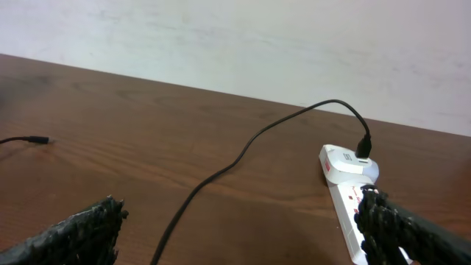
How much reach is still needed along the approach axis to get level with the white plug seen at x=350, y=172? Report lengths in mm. 193 mm
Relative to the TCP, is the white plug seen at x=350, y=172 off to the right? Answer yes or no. yes
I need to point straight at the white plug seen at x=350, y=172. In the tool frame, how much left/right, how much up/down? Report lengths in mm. right by 154 mm, down by 109 mm
